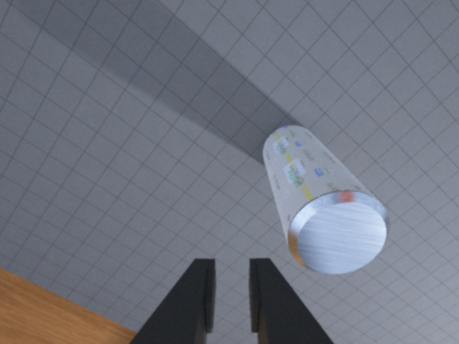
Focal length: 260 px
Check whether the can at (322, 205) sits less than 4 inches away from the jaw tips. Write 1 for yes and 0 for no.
1

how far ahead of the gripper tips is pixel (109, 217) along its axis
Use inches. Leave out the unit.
6.4

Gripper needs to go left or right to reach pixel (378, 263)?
right

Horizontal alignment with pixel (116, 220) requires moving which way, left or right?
left

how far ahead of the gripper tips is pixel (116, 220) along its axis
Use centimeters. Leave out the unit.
16.2

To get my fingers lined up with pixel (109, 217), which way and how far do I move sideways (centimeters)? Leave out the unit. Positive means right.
-13.6

